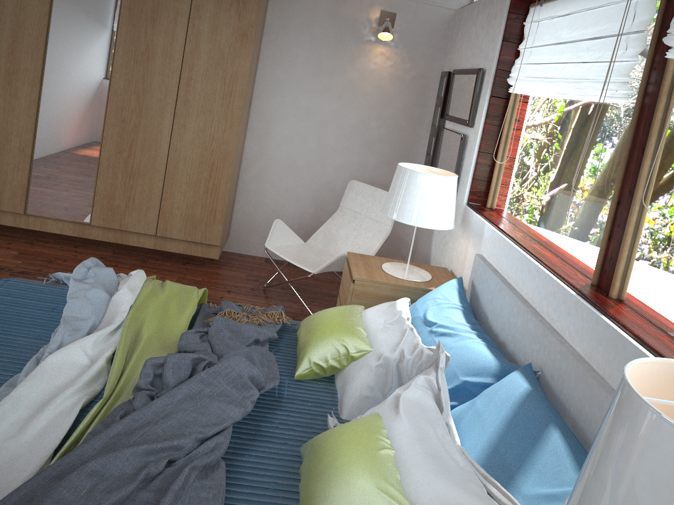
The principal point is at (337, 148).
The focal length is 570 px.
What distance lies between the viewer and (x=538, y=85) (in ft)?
9.35

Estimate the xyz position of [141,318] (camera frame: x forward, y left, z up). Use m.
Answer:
(2.38, 0.81, -0.71)

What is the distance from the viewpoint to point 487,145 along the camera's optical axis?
3.35m

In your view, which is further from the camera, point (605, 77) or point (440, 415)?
point (605, 77)

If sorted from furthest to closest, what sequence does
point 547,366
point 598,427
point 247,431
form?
point 547,366 > point 247,431 > point 598,427

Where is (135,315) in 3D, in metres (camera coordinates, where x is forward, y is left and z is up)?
(2.37, 0.83, -0.69)

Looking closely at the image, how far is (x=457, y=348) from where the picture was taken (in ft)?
7.43

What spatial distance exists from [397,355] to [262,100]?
2674 millimetres

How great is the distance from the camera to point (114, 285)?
2687 mm

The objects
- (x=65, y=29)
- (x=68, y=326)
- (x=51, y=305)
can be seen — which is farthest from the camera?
(x=65, y=29)

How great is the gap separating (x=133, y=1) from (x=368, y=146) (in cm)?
200

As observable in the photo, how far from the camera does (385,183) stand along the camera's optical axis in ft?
15.0

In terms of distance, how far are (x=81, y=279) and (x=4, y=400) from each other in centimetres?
102

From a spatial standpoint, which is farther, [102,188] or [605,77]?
[102,188]

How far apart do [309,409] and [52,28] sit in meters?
2.95

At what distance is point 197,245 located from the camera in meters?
3.97

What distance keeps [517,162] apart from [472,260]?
1.89ft

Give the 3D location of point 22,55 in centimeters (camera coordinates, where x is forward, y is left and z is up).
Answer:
(372, 204, 60)

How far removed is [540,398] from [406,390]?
1.42 ft

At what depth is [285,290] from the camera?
398 centimetres

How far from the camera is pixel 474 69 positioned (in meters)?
3.51

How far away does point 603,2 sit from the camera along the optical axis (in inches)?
94.0

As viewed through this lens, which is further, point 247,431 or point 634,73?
point 634,73
